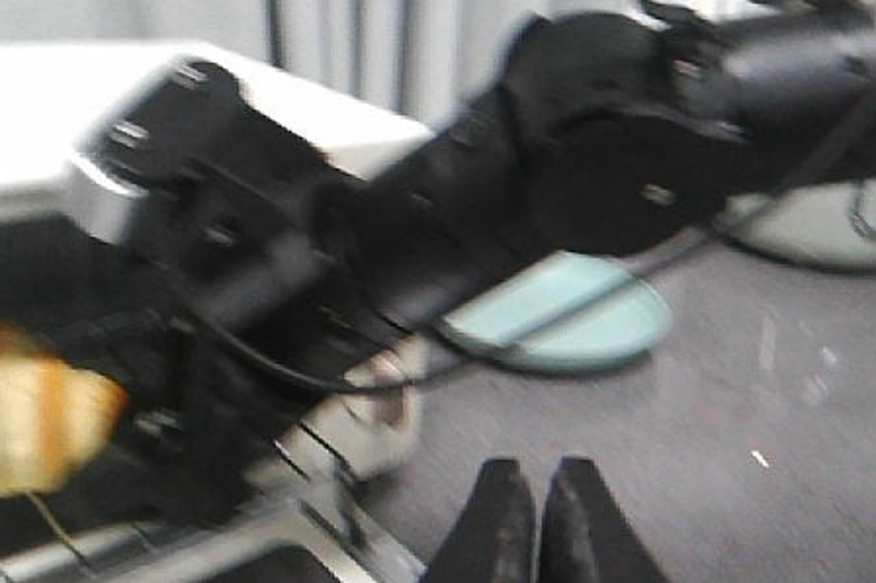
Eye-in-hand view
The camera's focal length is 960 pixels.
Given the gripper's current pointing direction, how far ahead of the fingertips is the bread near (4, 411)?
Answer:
Roughly 205 mm
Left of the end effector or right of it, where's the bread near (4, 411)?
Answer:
Left
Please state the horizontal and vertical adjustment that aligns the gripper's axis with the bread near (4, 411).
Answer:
Left by 185 mm, down by 99 mm
